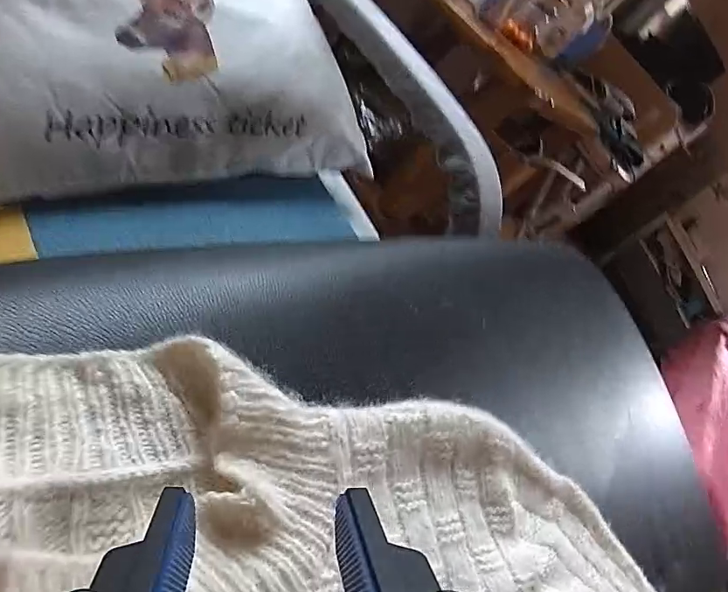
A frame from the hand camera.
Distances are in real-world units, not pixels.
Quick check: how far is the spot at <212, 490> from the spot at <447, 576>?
4.4 inches
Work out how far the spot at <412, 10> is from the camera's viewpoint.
47.9 inches
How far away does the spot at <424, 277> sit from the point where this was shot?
12.9 inches
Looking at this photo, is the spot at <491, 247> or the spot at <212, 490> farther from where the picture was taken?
the spot at <491, 247>
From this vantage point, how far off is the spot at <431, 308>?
12.4 inches
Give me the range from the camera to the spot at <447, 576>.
8.0 inches
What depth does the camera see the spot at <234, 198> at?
21.1 inches
